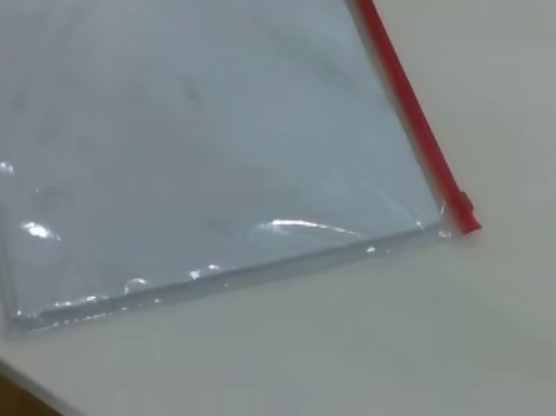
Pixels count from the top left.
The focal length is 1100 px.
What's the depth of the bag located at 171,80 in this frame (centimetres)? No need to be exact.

That's 61 cm.

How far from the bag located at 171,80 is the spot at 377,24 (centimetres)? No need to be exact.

It's about 12 cm.

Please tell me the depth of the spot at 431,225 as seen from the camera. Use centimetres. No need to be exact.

Looks like 56 cm.

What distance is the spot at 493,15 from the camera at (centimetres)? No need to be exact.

Roughly 65 cm from the viewpoint.

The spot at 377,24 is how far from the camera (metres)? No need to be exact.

That's 0.64 m.

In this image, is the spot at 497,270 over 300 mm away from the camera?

Yes

